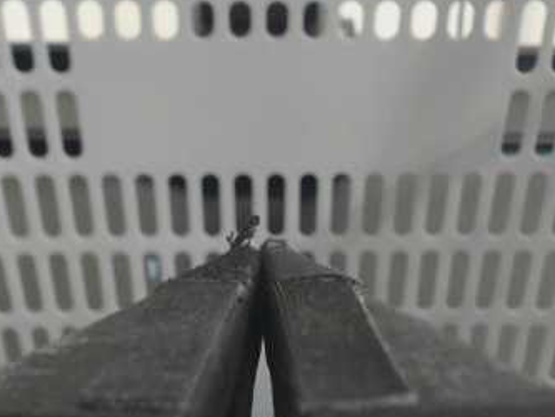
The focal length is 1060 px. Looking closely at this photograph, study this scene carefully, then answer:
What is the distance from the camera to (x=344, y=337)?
10.9cm

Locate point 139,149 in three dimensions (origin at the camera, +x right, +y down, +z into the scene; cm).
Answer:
(-5.7, -2.4, 43.9)

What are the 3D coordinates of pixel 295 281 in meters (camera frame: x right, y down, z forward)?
(0.002, 0.009, 0.134)

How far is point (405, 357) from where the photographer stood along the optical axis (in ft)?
0.328

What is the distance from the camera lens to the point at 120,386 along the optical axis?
0.092 meters

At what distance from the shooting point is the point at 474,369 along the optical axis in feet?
0.318

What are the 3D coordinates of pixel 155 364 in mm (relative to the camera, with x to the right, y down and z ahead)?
(-11, 15, 100)

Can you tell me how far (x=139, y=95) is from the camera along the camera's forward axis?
1.397ft

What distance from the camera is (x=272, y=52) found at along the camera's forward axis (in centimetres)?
41.9

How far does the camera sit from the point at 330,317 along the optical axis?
0.117 metres

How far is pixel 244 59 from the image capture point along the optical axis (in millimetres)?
420

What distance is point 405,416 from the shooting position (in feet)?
0.267
